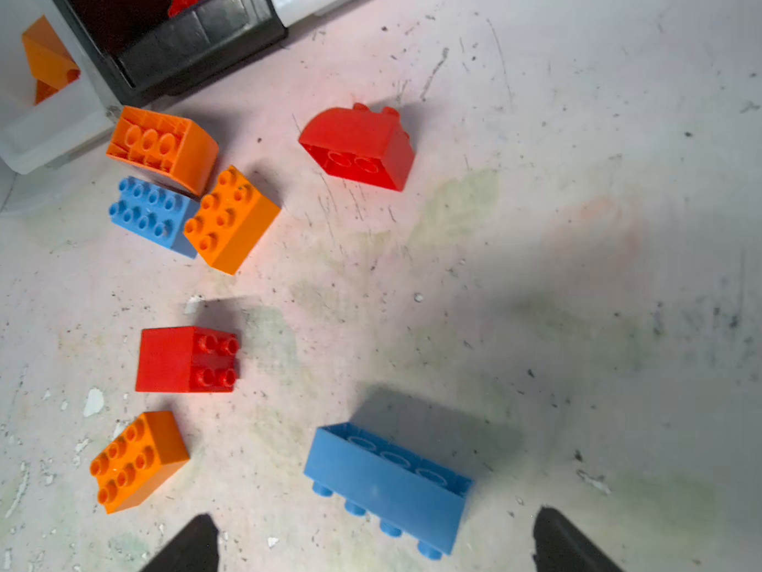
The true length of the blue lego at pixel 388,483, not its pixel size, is 6.2 cm.
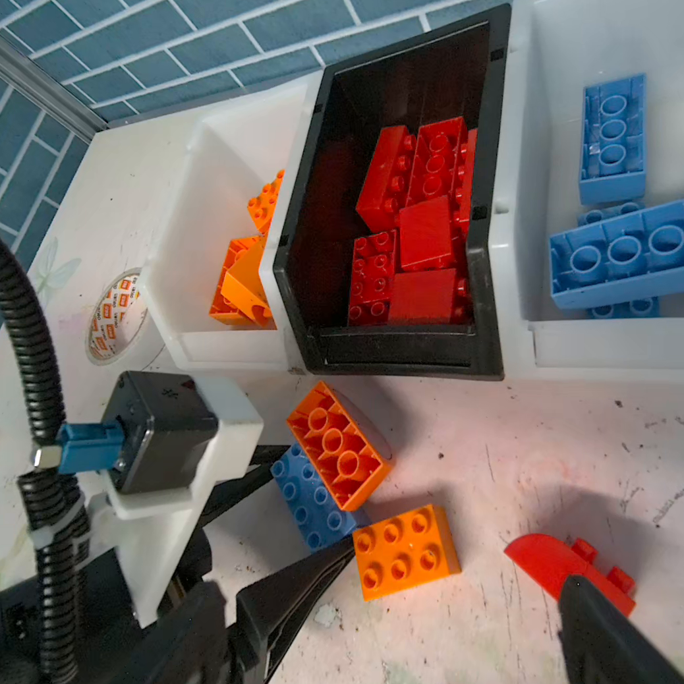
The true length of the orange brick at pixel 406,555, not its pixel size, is 5.1 cm.
